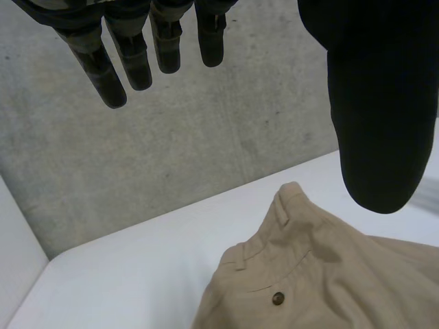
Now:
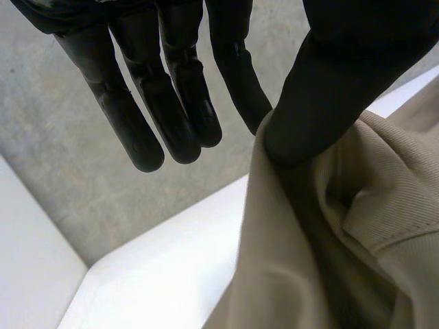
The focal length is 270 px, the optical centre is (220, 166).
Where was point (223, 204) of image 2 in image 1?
[191, 220]
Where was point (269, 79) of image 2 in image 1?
[253, 112]
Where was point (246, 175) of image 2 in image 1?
[216, 195]
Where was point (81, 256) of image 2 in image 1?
[43, 247]
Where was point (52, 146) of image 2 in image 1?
[34, 137]
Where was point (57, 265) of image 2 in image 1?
[19, 255]
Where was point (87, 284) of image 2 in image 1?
[47, 278]
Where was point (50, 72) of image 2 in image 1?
[46, 66]
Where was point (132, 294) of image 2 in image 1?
[94, 296]
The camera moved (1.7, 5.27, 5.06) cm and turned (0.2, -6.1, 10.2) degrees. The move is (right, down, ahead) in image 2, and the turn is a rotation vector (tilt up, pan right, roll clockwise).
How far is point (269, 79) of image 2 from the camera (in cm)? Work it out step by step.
Same point in image 1: (253, 112)
Lens distortion: small
With the camera's turn undone = (253, 112) rotated by (-0.2, 6.1, -10.2) degrees = (272, 104)
Shift in y = 104 − 79 = 25 px
Pixels from centre = 104 − 166 = -62 px
Depth = (focal length × move down − pixels from centre × move ahead) ÷ shift = (270 × 5.27 − (-62) × 5.06) ÷ 25 = (1422.9 − (-313.72)) ÷ 25 = 1736.62 ÷ 25 = 69.5 cm
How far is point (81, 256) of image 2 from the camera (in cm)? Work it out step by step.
Same point in image 1: (43, 247)
Lens distortion: small
With the camera's turn undone = (43, 247) rotated by (-0.2, 6.1, -10.2) degrees = (97, 269)
Shift in x = 97 − 81 = 16 px
Pixels from centre = 97 − 220 = -123 px
Depth = (focal length × move right − pixels from centre × move ahead) ÷ shift = (270 × 1.7 − (-123) × 5.06) ÷ 16 = (459 − (-622.38)) ÷ 16 = 1081.38 ÷ 16 = 67.6 cm
